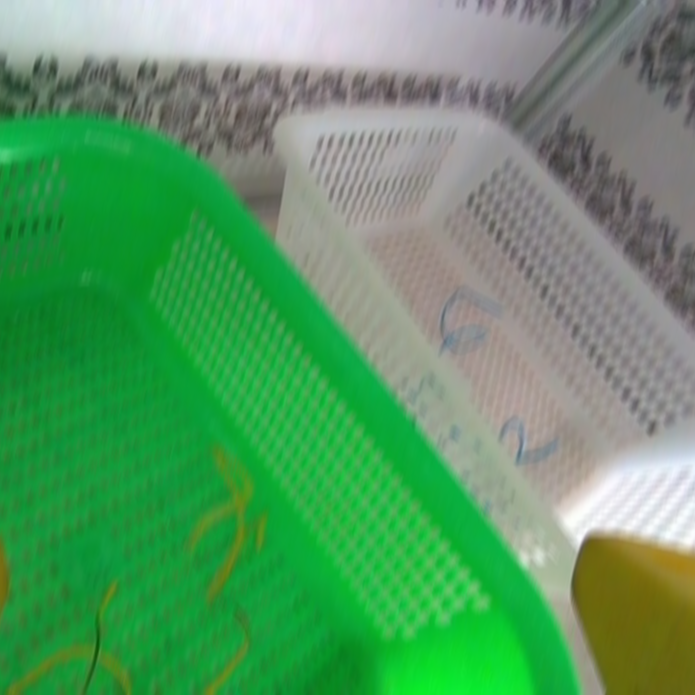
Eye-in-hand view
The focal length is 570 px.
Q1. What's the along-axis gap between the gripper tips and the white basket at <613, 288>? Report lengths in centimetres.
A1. 35.7

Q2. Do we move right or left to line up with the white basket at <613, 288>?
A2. right

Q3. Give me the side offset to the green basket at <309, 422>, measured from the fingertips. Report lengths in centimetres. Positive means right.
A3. +1.1

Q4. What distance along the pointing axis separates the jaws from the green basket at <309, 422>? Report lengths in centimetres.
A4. 18.3

